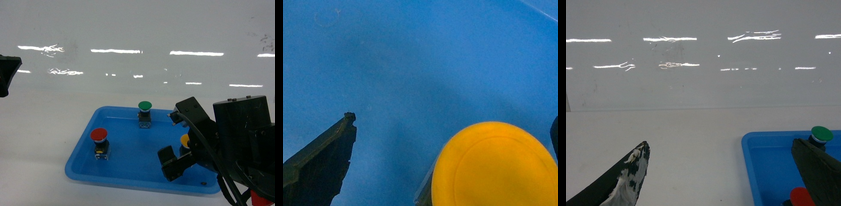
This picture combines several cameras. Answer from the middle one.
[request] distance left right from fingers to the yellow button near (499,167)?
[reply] 1.1 cm to the right.
